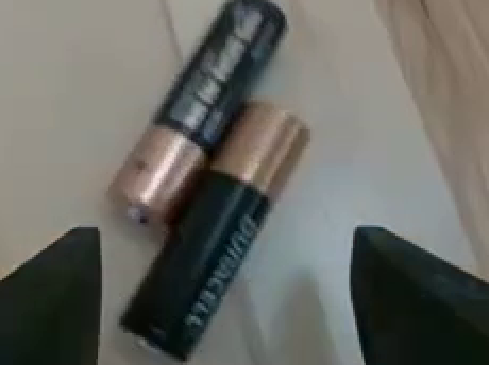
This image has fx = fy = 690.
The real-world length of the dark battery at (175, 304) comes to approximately 5cm.
